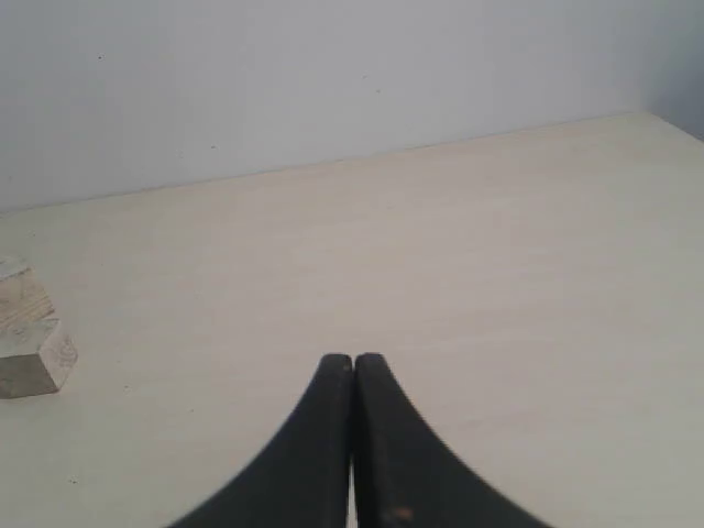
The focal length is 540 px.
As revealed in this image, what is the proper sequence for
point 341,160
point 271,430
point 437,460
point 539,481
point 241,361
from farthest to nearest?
1. point 341,160
2. point 241,361
3. point 271,430
4. point 539,481
5. point 437,460

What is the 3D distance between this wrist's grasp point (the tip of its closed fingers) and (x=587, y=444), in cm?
24.7

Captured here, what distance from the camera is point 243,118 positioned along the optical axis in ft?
2.17

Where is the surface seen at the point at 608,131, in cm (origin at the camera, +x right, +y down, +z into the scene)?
(31.4, -13.5, 66.5)

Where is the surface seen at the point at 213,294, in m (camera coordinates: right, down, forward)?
(-0.120, 0.045, 0.479)

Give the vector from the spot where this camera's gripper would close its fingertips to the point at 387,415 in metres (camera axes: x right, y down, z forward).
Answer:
(0.007, -0.004, -0.031)

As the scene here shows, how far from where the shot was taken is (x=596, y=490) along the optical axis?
0.942 ft

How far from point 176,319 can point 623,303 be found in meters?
0.35

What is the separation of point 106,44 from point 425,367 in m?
0.50

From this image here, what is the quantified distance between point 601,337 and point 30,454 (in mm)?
386

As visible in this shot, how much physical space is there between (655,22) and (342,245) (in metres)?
0.46

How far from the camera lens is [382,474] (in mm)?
73

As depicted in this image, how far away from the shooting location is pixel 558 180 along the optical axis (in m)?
0.58

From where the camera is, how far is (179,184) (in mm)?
699

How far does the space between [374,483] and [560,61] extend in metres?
0.68

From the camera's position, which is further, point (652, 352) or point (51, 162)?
point (51, 162)

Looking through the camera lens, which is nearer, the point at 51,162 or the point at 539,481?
the point at 539,481

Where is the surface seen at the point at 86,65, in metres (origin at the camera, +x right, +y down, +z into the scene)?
(-0.296, -0.199, 0.613)

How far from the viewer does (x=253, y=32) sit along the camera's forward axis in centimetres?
60.6

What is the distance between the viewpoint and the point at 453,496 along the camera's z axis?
0.222ft

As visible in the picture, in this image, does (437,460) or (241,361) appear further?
(241,361)

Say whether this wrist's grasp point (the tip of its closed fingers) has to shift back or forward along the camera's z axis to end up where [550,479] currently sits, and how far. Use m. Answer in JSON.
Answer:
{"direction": "forward", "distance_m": 0.175}

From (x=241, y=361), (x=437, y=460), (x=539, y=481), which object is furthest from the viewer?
(x=241, y=361)

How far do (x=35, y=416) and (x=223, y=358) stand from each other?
0.427 feet

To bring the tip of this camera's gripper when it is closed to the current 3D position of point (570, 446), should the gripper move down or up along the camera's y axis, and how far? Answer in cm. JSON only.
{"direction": "down", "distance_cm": 8.4}

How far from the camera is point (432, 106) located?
2.199 ft

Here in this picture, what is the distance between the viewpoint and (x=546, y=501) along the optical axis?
285 mm
